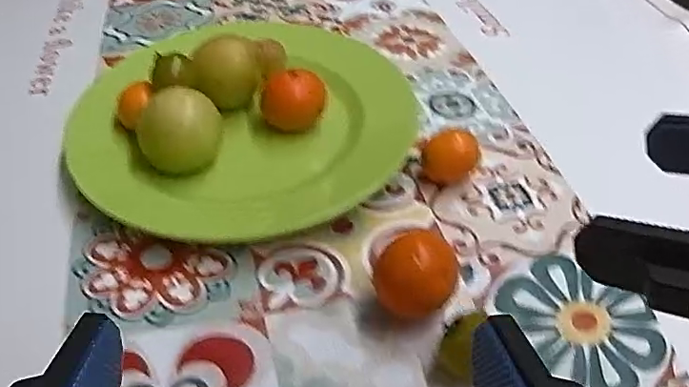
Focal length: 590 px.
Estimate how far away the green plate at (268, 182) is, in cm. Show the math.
Physical size ≈ 21.5 cm
Opposite edges: (65, 132), (415, 132)
Size in the image = 415 - 65 = 350 px
Depth = focal length * physical size / size in the image = 590 * 21.5 / 350 = 36.2 cm
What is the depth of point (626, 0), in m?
0.526
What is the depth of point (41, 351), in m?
0.254
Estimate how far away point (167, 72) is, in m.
0.342
